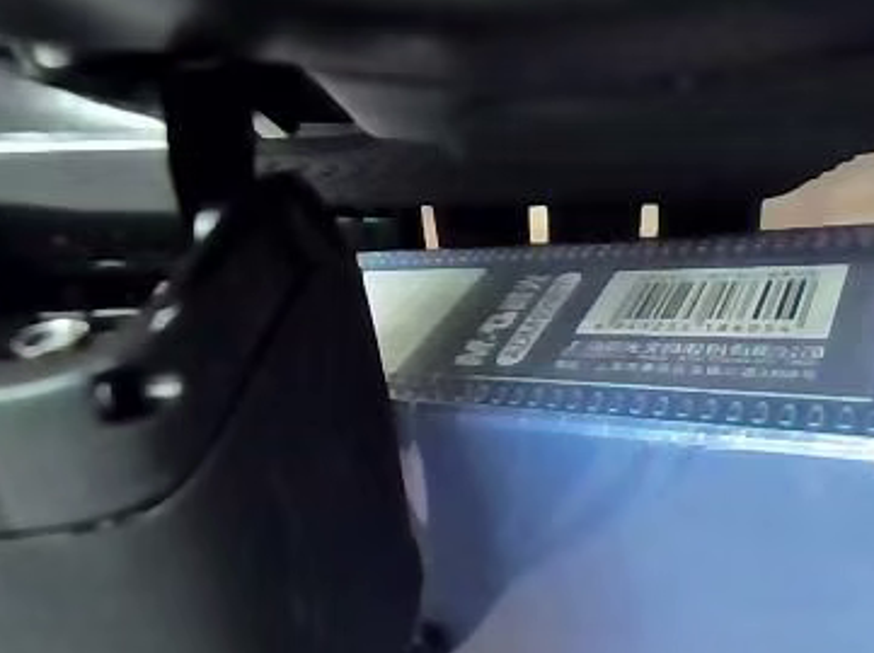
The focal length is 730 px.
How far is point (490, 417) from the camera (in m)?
0.077
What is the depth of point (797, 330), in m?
0.073
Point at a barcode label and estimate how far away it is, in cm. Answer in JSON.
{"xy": [761, 298], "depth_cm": 7.9}
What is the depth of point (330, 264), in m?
0.066
